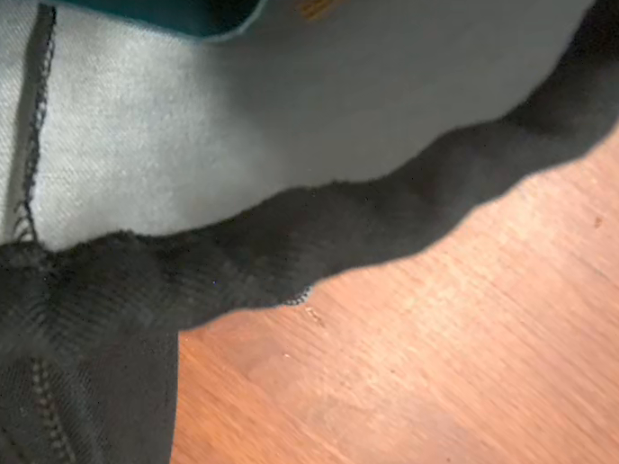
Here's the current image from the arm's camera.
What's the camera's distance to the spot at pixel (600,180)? Depth: 25.5 centimetres.
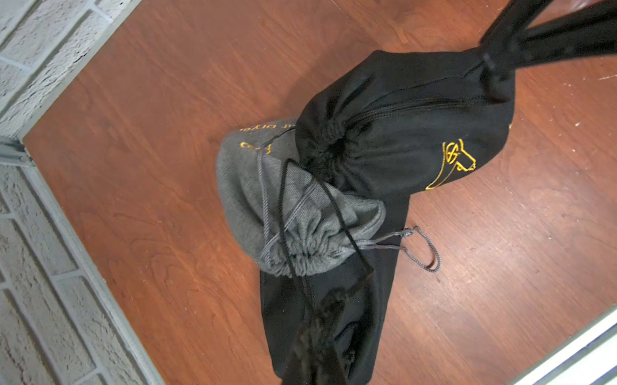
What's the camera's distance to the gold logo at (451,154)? Depth: 22.1 centimetres.
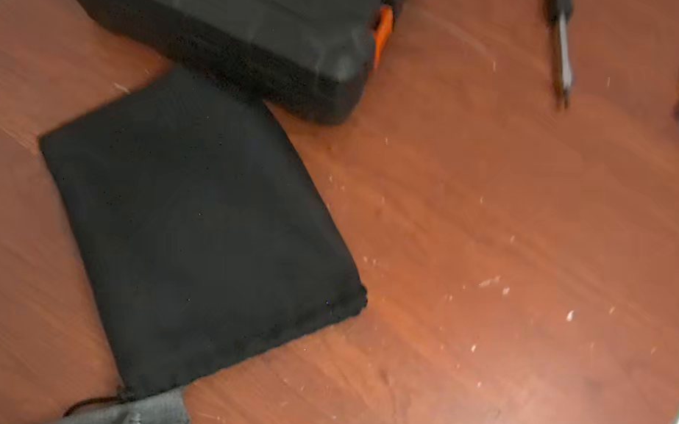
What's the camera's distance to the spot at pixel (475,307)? Depth: 41.3 centimetres.
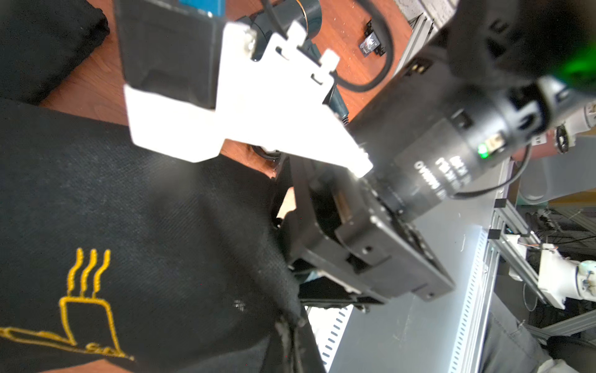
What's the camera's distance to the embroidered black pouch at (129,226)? Depth: 10.3 centimetres.
